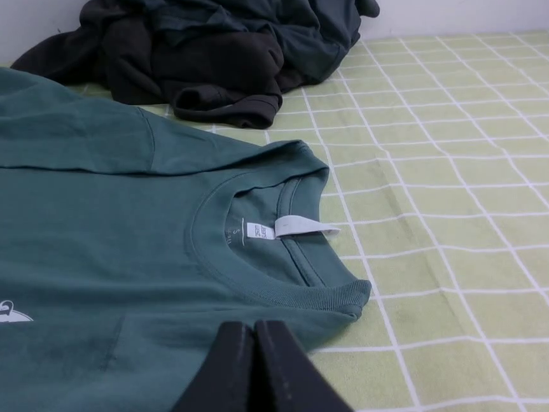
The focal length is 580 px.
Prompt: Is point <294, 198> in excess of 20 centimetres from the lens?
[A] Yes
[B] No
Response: A

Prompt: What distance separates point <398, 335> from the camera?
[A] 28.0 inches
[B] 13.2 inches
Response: B

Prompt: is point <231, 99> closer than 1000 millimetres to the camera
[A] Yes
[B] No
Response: A

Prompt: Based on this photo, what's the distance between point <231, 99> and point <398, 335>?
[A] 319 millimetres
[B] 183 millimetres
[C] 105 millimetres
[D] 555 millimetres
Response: A

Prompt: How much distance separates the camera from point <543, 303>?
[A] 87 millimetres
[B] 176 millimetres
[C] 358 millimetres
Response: C

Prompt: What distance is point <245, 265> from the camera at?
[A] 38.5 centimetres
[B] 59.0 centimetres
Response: A

